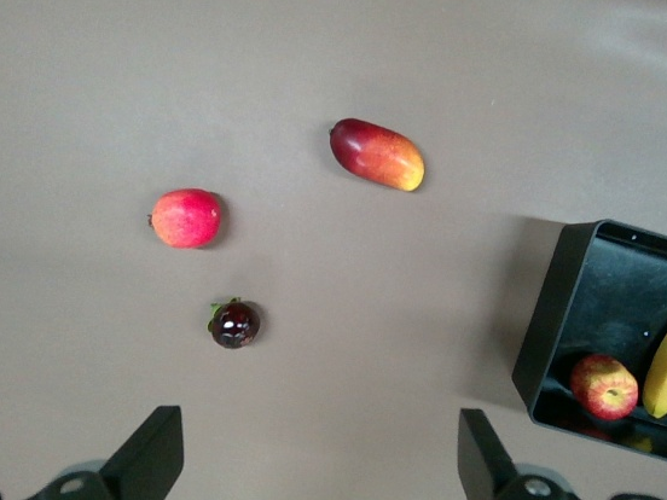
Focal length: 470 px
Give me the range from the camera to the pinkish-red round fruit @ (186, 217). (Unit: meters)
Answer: 0.552 meters
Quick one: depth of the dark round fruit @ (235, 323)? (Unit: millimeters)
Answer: 583 millimeters
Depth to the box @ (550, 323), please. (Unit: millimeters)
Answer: 535 millimeters
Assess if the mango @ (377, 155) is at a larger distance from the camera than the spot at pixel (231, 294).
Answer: no
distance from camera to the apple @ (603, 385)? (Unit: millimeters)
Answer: 541 millimeters
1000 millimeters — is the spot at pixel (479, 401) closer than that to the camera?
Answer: yes
